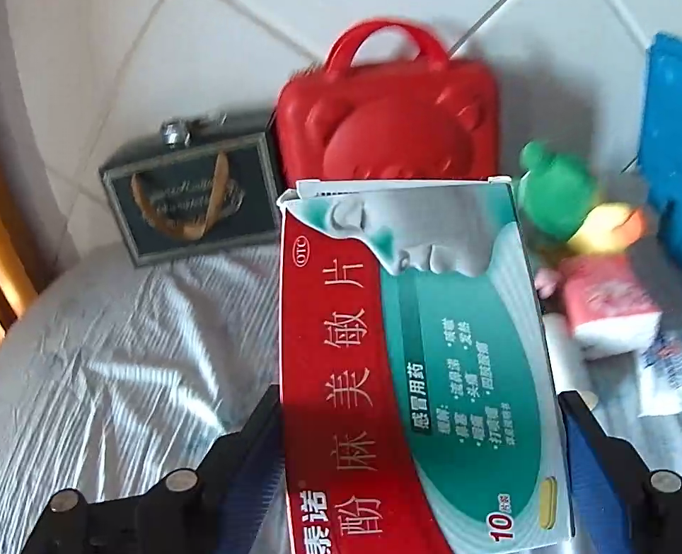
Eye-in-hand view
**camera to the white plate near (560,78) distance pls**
no white plate in view

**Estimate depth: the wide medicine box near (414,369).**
4.0 in

